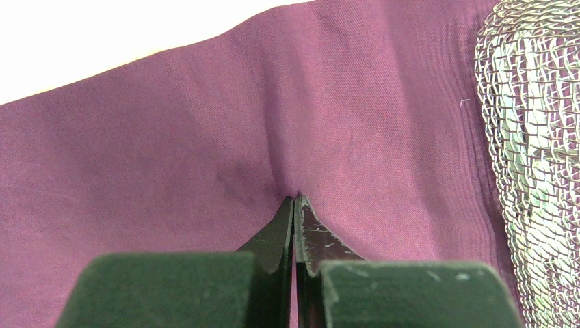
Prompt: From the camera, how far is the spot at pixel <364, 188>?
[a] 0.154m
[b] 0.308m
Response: [a]

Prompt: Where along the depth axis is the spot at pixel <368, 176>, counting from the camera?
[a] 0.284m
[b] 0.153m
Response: [b]

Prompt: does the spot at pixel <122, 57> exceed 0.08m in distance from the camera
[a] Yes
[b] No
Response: [a]

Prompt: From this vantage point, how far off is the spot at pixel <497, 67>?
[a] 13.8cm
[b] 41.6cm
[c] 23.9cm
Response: [a]

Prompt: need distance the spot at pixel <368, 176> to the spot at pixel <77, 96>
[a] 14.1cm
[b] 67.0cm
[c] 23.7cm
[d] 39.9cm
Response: [a]

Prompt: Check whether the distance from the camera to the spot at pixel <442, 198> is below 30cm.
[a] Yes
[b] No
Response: [a]

